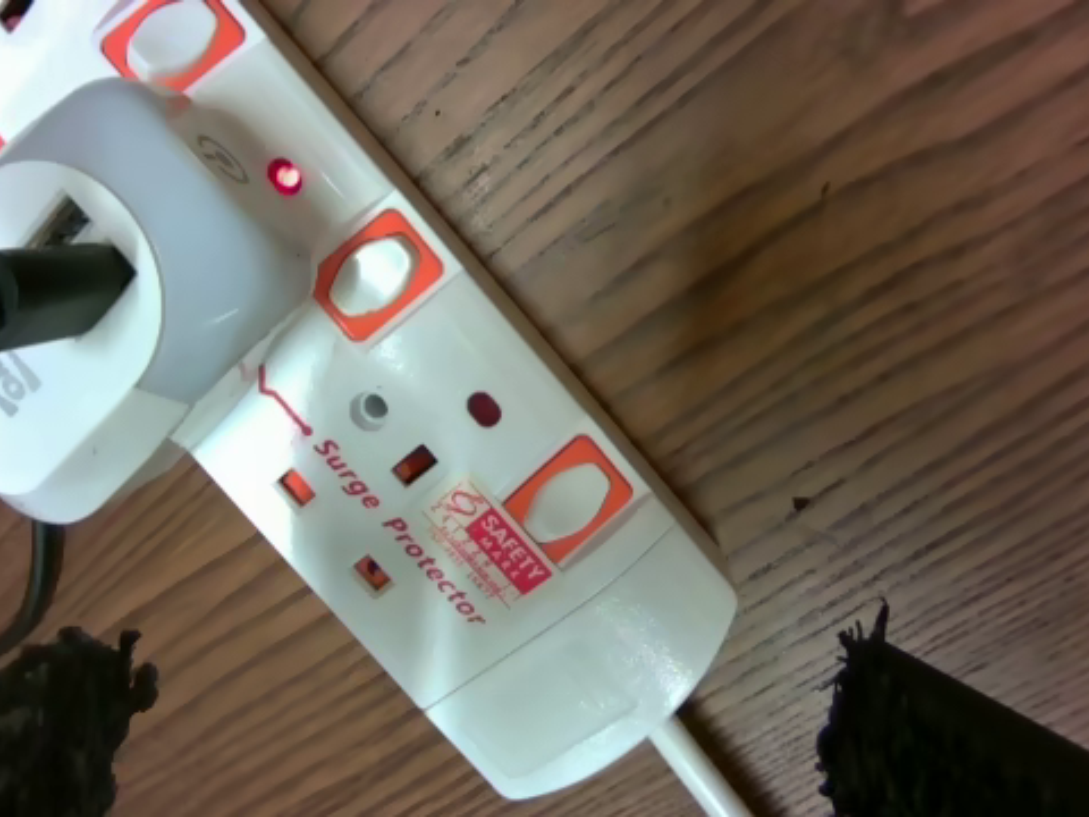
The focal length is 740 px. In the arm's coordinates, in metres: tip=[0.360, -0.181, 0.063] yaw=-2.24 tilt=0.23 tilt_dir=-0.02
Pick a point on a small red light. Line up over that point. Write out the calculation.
Small red light: pixel (282, 173)
Spot straight below the gripper: (521, 532)
Gap right in the picture ≈ -0.044 m
Gap up in the picture ≈ 0.065 m
Picture right, in the arm's axes = (cos(yaw), sin(yaw)) = (cos(-2.24), sin(-2.24)) = (-0.620, -0.784)
Picture up, in the arm's axes = (-sin(yaw), cos(yaw)) = (0.784, -0.620)
Move = gap right × picture right + gap up × picture up = -0.044 × (-0.620, -0.784) + 0.065 × (0.784, -0.620) = (0.078, -0.006) m
Target = tip + move = (0.360, -0.181) + (0.078, -0.006) = (0.438, -0.187) m
Distance to move = √(0.078² + (-0.006)²) = 0.078 m
Lined up before moving (within 0.02 m)? 0.078 ≥ 0.02, so no
